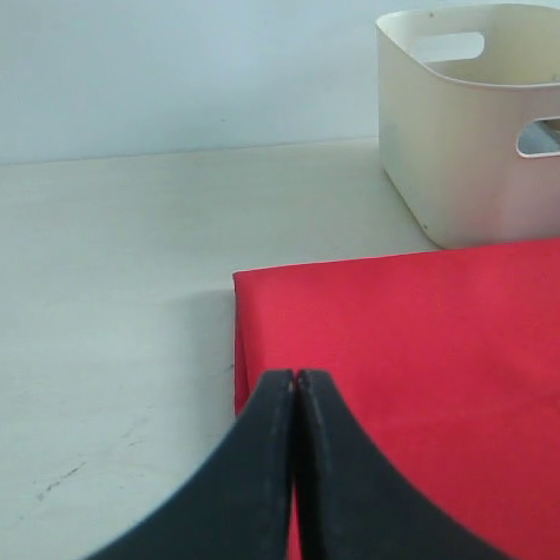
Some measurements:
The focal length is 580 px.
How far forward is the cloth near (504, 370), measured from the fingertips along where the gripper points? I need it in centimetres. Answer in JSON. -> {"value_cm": 20.7}
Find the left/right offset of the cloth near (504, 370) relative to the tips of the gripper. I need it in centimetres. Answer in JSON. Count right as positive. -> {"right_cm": 12.6}
